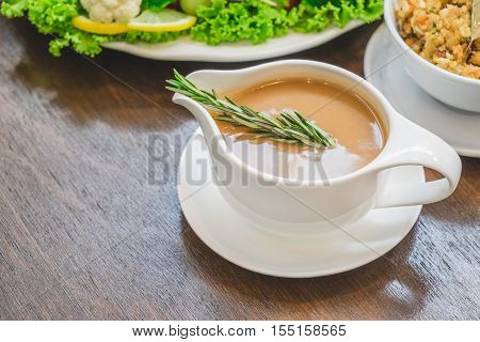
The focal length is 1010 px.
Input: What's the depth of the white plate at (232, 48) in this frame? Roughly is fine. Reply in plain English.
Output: From the look of it, the white plate at (232, 48) is 75cm from the camera.
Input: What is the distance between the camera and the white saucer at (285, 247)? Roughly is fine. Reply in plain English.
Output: The white saucer at (285, 247) lies at roughly 61cm from the camera.
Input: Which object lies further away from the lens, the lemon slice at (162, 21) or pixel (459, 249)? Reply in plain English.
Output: In this photo, of the lemon slice at (162, 21) and pixel (459, 249), the more distant one is the lemon slice at (162, 21).
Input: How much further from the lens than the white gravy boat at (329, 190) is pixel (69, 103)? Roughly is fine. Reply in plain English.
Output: The depth gap between the white gravy boat at (329, 190) and the farther pixel (69, 103) is 15cm.
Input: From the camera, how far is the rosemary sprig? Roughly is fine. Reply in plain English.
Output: Relative to the camera, the rosemary sprig sits at a depth of 62cm.
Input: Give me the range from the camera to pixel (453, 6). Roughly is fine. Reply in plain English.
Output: The distance from the camera to pixel (453, 6) is 69cm.
